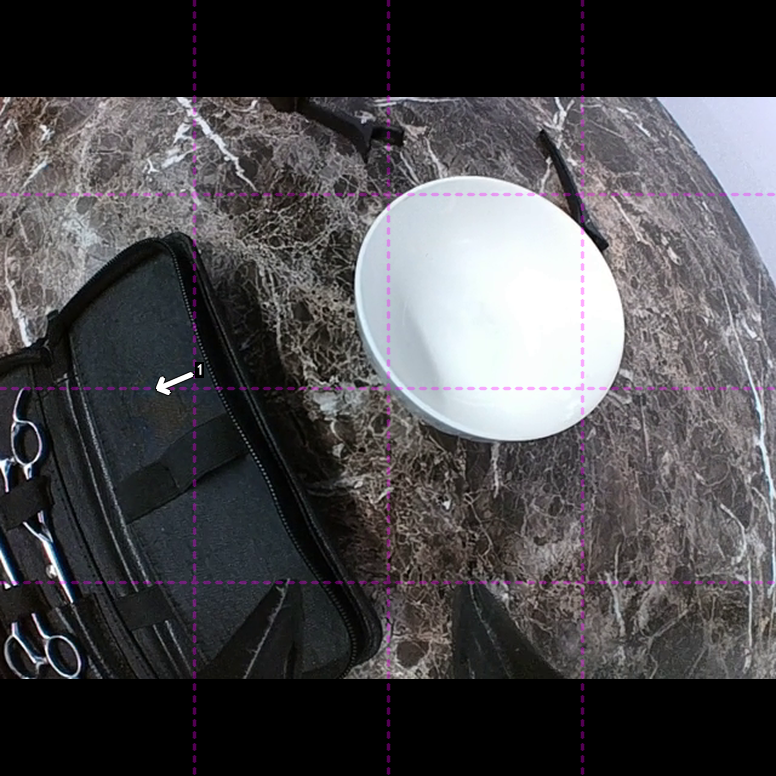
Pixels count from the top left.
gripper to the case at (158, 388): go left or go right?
Left.

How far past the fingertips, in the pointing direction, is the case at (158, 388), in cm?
Approximately 9.2 cm.

